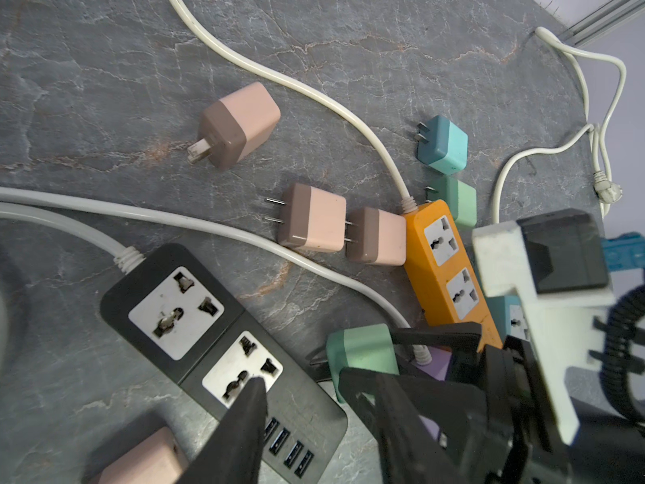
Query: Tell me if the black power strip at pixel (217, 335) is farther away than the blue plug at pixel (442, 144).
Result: No.
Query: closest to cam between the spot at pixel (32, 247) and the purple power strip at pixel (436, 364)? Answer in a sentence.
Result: Depth-wise, of the spot at pixel (32, 247) and the purple power strip at pixel (436, 364), the nearer is the spot at pixel (32, 247).
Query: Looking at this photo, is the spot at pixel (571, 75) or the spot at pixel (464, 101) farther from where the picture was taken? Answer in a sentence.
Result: Measured from the camera, the farther of the spot at pixel (571, 75) and the spot at pixel (464, 101) is the spot at pixel (571, 75).
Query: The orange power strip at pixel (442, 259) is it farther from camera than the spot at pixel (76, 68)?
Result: Yes.
